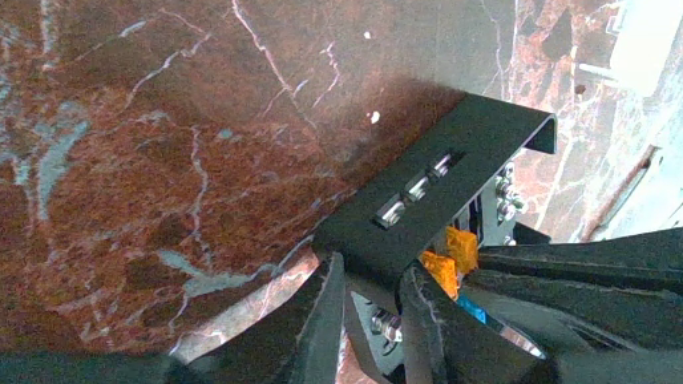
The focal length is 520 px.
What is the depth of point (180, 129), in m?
0.109
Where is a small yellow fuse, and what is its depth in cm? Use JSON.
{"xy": [461, 243], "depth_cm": 15.8}
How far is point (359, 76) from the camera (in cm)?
14.3
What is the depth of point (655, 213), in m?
0.549
